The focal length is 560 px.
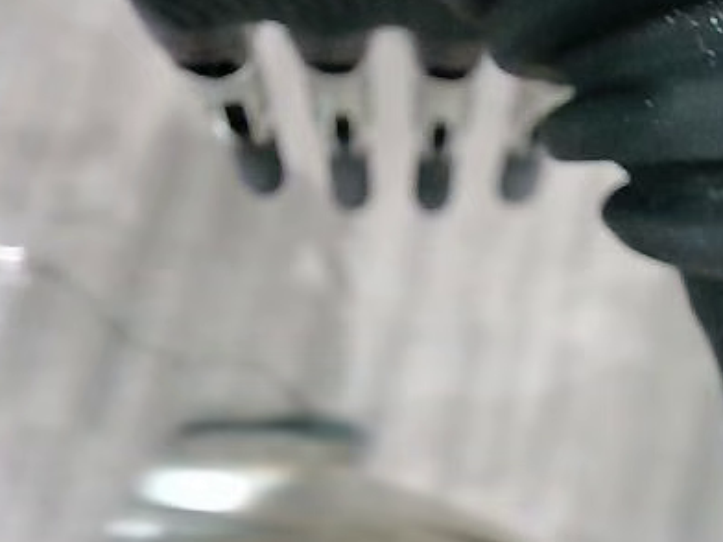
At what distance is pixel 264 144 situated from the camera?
0.16m

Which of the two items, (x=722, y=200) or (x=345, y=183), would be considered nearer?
(x=722, y=200)

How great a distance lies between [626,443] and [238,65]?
0.61m

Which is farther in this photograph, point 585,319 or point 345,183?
point 585,319

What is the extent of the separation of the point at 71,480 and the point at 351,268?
1.117ft

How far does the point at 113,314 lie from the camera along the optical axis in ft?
1.79

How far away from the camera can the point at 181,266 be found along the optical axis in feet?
1.83

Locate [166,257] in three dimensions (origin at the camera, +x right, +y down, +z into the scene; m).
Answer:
(-0.193, -0.012, 0.559)

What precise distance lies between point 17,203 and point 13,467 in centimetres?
25.3

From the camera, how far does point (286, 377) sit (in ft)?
1.82

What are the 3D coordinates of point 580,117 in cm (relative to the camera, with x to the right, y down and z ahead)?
(2.6, -1.8, 6.7)

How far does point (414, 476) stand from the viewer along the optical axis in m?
0.56

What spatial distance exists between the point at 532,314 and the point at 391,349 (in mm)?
158

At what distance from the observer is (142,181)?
56.7cm

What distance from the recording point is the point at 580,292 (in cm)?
60.7

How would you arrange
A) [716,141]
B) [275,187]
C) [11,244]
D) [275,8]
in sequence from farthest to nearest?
1. [11,244]
2. [275,187]
3. [275,8]
4. [716,141]

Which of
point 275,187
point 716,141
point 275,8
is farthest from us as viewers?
point 275,187

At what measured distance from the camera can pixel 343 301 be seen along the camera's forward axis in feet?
1.88

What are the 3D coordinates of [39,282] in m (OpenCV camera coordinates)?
(-0.311, 0.013, 0.543)

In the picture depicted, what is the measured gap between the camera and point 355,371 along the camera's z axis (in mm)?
565

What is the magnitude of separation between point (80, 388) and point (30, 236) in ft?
0.51

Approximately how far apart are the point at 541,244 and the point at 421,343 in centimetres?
17.2

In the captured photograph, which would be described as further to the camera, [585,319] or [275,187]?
[585,319]
